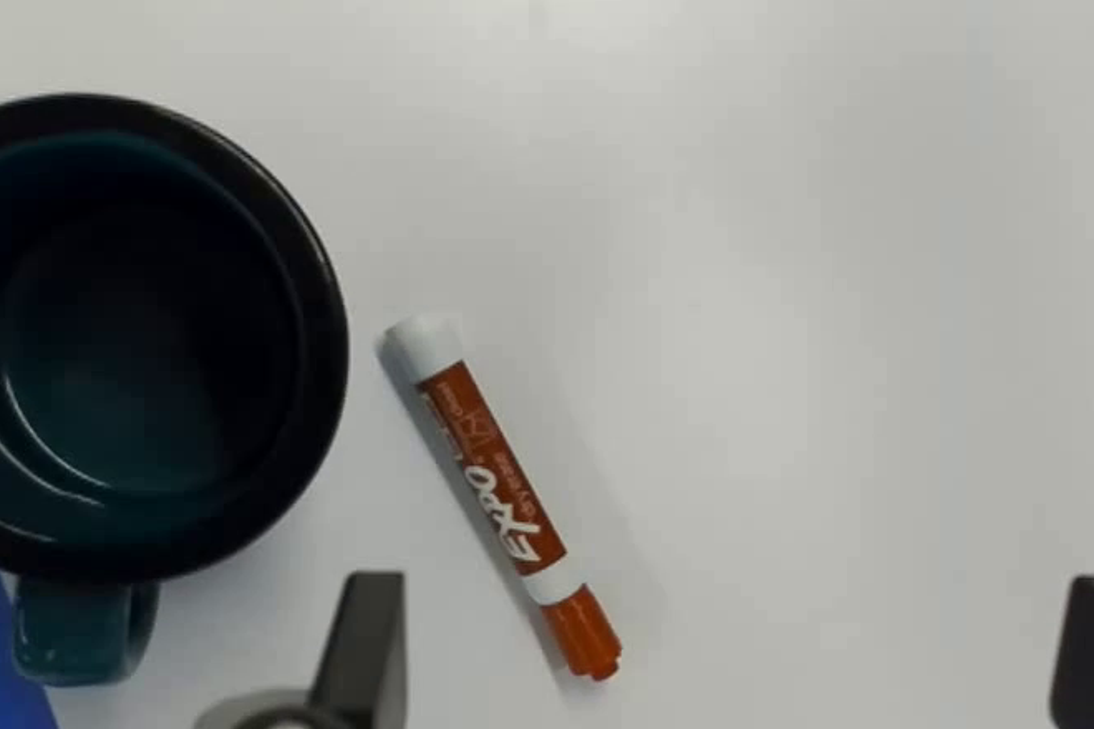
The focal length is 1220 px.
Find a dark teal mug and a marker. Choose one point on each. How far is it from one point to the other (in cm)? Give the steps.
Dark teal mug: at (95, 330), depth ≈ 32.4 cm
Marker: at (426, 333), depth ≈ 34.6 cm
Offset in the image plane ≈ 8.7 cm
Depth offset = 34.6 − 32.4 = 2.2 cm
Straight-line distance = √(offset in the image plane² + depth offset²) = √(8.7² + 2.2²) = 9.0 cm
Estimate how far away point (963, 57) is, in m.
0.370
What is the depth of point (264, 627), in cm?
35.9
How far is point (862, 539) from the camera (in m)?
0.380
